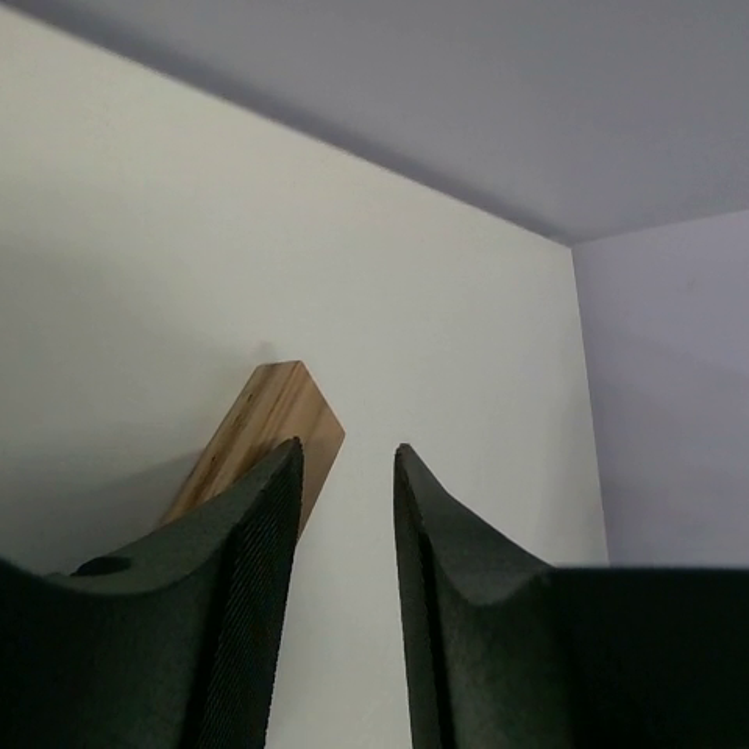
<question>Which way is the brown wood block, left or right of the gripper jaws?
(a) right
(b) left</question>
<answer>(b)</answer>
